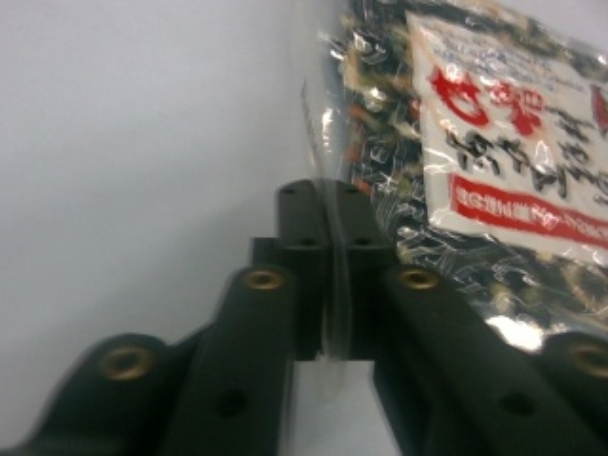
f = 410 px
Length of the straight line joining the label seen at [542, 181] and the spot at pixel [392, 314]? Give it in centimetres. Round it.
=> 9
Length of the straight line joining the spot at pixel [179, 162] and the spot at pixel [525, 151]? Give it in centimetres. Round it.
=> 11
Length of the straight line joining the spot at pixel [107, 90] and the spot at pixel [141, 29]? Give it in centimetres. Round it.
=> 3
